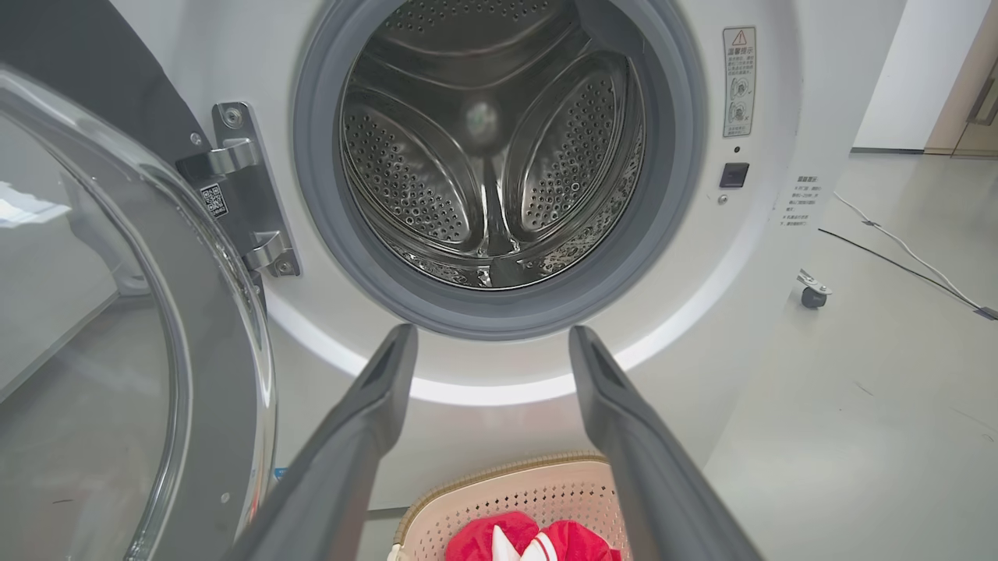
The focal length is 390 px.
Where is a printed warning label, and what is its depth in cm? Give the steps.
Pixel: (739, 36)
Opposite edges: (739, 27), (739, 135)
Span in the image = 135 - 27 = 108 px
Physical span ≈ 7.7 cm
Distance from the camera = focal length × physical span / span in the image = 390 × 7.7 / 108 = 27.8 cm
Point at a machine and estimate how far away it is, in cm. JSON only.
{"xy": [365, 115], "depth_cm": 57.6}
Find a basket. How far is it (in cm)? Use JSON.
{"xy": [556, 488], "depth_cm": 44.4}
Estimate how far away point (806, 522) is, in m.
0.501
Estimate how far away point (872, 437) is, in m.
0.620
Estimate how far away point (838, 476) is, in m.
0.559
